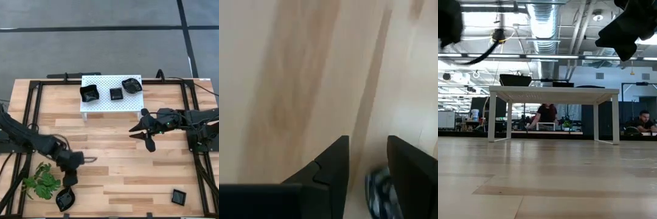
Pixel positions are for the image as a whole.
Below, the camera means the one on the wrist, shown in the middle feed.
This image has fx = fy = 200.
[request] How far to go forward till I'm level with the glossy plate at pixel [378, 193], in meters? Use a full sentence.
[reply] The forward offset of the glossy plate at pixel [378, 193] from the gripper's fingertips along the gripper's pointing direction is 0.054 m.
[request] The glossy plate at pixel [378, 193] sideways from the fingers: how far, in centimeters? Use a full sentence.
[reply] In the left-right direction, the glossy plate at pixel [378, 193] is displaced from the claw by 1.6 cm to the right.
